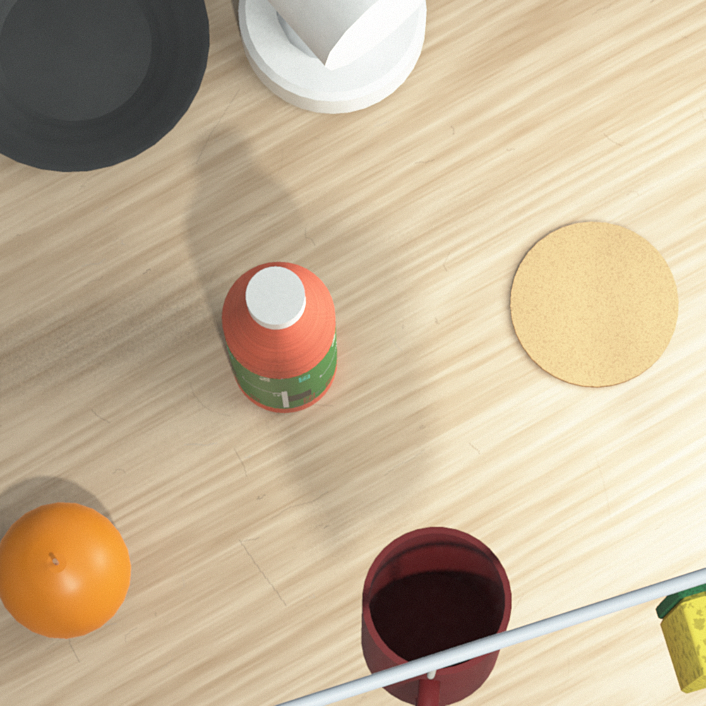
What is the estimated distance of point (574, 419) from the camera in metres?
1.748

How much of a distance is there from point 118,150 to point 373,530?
0.259 m

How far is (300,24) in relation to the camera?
164.7cm

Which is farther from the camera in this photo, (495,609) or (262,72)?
(262,72)

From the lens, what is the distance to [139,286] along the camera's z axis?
1.763 metres

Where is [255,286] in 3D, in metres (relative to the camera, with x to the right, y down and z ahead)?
(-0.050, -0.034, 1.574)

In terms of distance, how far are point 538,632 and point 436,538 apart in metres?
0.105

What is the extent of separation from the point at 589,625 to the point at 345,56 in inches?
13.56

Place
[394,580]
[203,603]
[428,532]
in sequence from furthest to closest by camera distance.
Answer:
[203,603] > [394,580] > [428,532]

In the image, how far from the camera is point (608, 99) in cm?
178.2

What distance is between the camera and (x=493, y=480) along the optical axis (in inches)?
68.56

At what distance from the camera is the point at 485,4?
179.2cm

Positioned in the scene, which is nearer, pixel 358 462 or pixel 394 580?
pixel 394 580

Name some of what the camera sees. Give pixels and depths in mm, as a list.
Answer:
- coaster [594, 304]: 1756 mm

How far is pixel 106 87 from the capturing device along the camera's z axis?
1780mm

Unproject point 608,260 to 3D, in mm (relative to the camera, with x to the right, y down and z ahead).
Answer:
(145, -53, 1760)

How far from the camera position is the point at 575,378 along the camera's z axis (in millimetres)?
1748

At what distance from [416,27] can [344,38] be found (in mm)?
126
